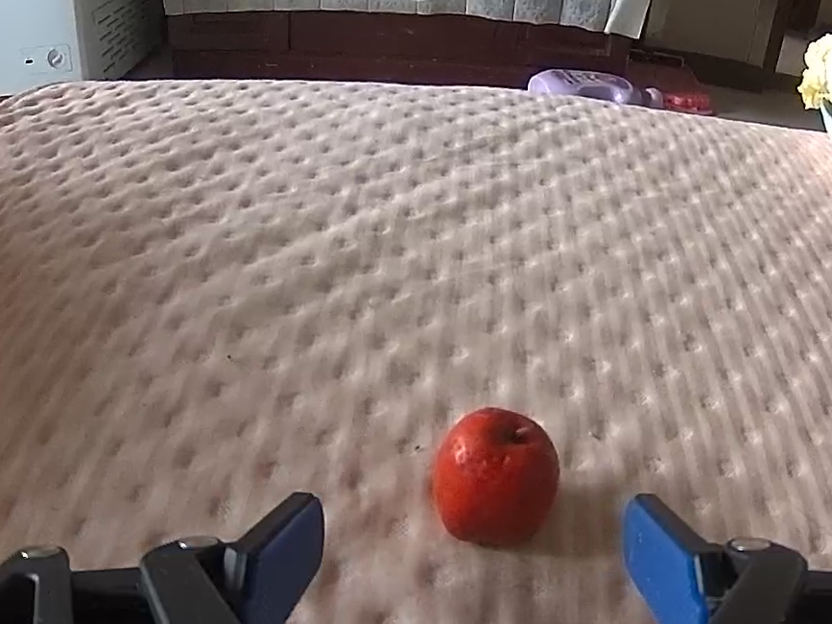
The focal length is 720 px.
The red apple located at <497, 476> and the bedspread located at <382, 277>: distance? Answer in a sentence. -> As the crow flies, the red apple located at <497, 476> to the bedspread located at <382, 277> is 0.126 m.
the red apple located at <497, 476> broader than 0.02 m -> Yes
